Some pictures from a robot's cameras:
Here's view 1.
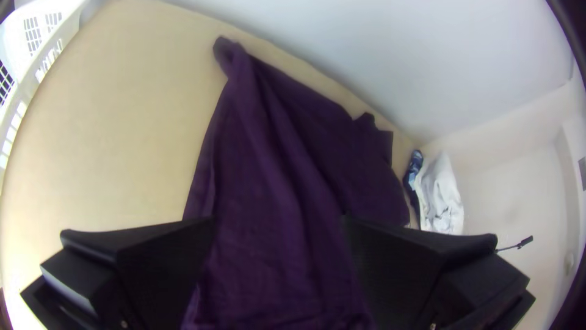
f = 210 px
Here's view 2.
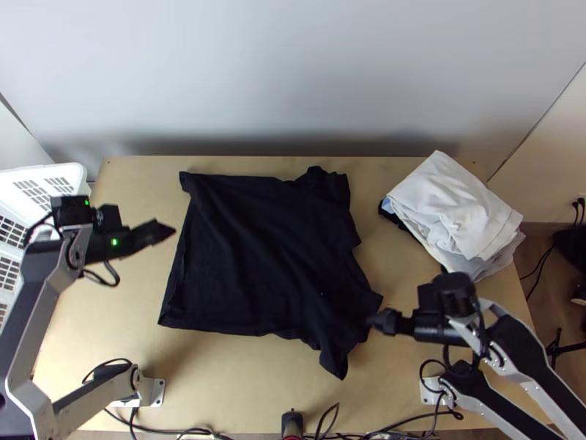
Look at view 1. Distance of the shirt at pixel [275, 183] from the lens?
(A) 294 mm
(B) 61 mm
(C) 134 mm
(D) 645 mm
(A)
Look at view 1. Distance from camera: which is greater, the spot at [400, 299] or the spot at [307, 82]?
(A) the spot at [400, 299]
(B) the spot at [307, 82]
(B)
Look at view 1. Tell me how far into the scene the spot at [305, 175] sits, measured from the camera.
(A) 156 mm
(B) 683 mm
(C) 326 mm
(C)
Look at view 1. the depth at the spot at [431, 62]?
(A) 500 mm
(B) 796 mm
(A)
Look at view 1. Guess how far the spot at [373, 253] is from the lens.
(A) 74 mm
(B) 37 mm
(A)
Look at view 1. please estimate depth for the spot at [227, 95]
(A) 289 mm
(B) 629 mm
(A)
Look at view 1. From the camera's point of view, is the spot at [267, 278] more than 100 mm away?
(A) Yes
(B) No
(A)
